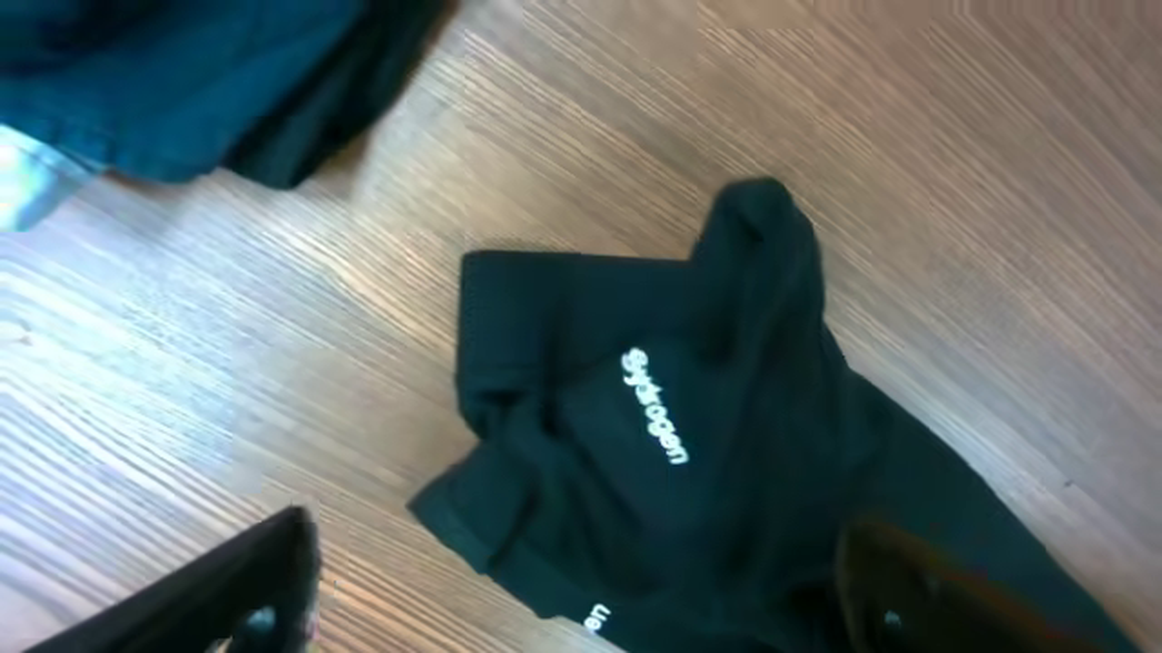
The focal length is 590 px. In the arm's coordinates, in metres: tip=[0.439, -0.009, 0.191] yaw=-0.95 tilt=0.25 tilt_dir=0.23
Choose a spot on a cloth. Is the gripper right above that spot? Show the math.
Cloth: pixel (687, 452)
Where the gripper would land: (541, 308)
Error right in the picture ≈ 0.064 m
Error up in the picture ≈ -0.060 m
Picture right, in the arm's axes = (cos(yaw), sin(yaw)) = (cos(-0.95), sin(-0.95)) = (0.582, -0.813)
Picture up, in the arm's axes = (-sin(yaw), cos(yaw)) = (0.813, 0.582)
Move = error right · picture right + error up · picture up = 0.064 · (0.582, -0.813) + (-0.060) · (0.813, 0.582) = (-0.012, -0.087) m
New position = tip + move = (0.439, -0.009) + (-0.012, -0.087) = (0.427, -0.096) m
Length of the move = √((-0.012)² + (-0.087)²) = 0.088 m
Lined up (within 0.02 m)? 0.088 ≥ 0.02, so no
